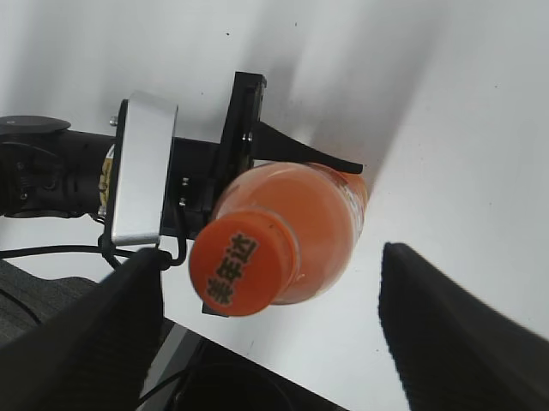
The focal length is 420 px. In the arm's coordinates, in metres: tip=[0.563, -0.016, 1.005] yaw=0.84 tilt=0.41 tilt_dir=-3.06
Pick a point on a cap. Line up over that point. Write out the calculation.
Cap: at (244, 263)
Spot straight below the gripper: (272, 277)
Gap right in the picture ≈ -0.007 m
Gap up in the picture ≈ 0.005 m
Picture right, in the arm's axes = (cos(yaw), sin(yaw)) = (cos(0.84), sin(0.84)) = (0.667, 0.745)
Picture up, in the arm's axes = (-sin(yaw), cos(yaw)) = (-0.745, 0.667)
Move = gap right × picture right + gap up × picture up = -0.007 × (0.667, 0.745) + 0.005 × (-0.745, 0.667) = (-0.008, -0.002) m
Goal = tip + move = (0.563, -0.016) + (-0.008, -0.002) = (0.555, -0.018) m
Distance to move = √((-0.008)² + (-0.002)²) = 0.008 m
Lined up before moving (within 0.02 m)? 0.008 < 0.02, so yes
